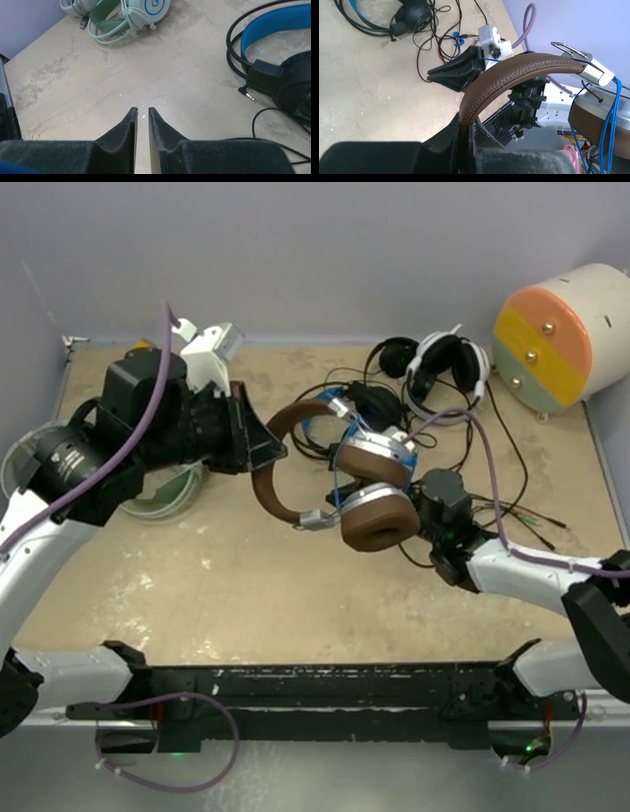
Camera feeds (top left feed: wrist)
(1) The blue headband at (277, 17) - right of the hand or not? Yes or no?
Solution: yes
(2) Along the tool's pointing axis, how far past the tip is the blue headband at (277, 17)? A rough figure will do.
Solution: 19 cm
